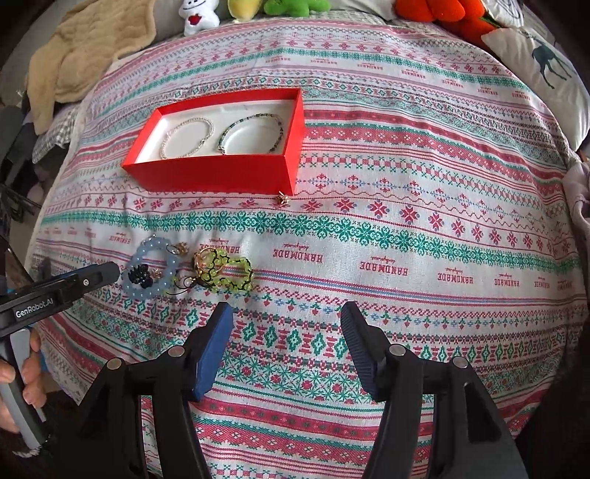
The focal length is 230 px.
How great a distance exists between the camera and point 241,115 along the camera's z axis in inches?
8.05

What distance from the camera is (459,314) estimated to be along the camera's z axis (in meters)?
0.152

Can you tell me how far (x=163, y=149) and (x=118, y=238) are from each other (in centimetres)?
11.9

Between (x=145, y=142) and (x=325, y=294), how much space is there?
257 mm

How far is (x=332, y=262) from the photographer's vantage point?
178 millimetres

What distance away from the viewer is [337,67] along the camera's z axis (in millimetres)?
256

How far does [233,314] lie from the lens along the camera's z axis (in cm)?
18.0

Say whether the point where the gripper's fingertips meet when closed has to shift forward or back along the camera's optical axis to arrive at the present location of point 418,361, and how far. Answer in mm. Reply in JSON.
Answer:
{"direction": "back", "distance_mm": 65}

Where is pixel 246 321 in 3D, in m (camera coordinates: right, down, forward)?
(-0.034, 0.058, 0.176)

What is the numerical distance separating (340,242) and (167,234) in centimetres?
17.1

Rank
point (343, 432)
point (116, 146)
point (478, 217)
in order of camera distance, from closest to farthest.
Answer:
point (343, 432), point (478, 217), point (116, 146)

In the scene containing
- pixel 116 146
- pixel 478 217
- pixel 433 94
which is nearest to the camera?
pixel 478 217

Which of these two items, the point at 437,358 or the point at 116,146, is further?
the point at 116,146

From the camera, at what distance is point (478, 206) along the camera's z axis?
17.5 centimetres

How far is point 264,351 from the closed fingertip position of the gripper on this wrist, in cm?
5.2

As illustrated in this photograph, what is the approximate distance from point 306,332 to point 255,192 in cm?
13.5

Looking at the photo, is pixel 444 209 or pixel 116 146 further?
pixel 116 146

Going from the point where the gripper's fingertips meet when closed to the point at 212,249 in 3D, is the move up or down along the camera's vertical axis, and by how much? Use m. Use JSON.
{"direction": "up", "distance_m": 0.036}

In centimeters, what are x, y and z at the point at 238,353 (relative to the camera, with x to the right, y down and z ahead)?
(-3.8, 7.9, 15.6)

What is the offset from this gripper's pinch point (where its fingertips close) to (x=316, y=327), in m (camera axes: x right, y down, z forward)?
(0.020, 0.023, 0.036)

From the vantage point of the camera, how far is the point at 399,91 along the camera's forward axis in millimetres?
235

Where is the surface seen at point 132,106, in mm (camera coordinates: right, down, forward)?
(-286, -263, 280)

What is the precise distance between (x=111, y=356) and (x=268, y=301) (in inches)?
7.46

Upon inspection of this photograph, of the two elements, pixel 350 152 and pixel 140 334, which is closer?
pixel 140 334

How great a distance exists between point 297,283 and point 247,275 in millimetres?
43

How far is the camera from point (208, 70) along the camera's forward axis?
296mm

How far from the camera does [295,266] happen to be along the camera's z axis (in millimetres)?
183
